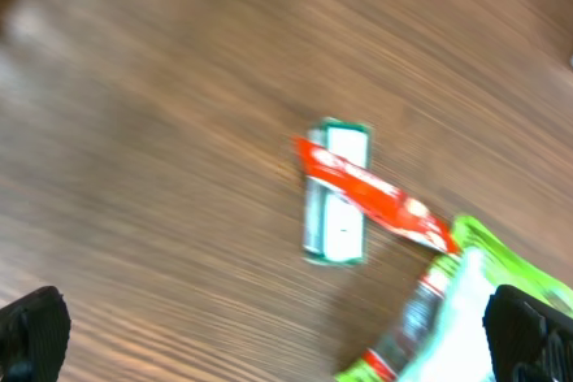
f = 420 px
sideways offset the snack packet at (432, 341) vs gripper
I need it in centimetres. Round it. right 10
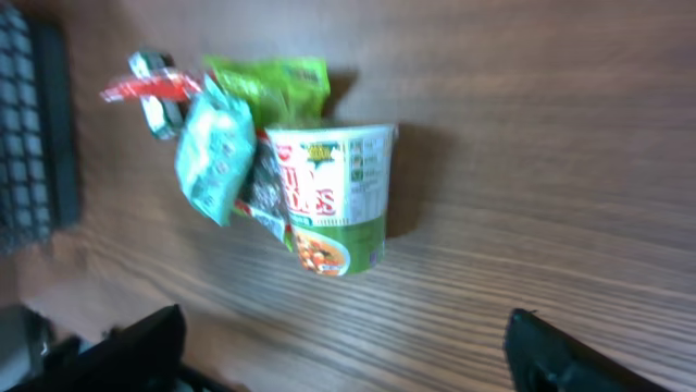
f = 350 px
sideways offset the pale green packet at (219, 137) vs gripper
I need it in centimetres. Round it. left 12
